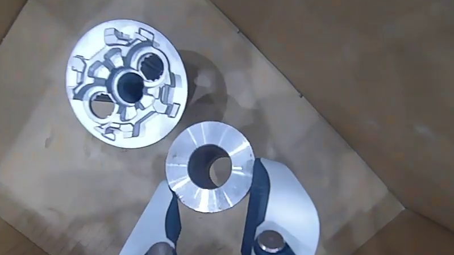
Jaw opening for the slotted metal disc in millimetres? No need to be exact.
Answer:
57
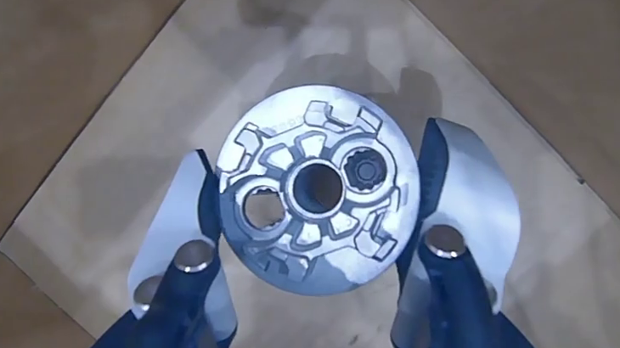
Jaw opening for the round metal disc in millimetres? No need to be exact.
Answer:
52
